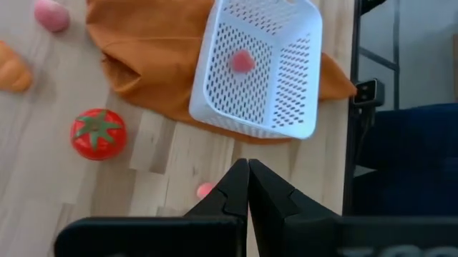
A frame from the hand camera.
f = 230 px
Which image direction, right or left, takes a centred tool away from the pink produce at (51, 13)? Right
Holding the pink produce still, which way must the gripper be shifted, left or right as the camera sees it, to end up at the pink produce? Left
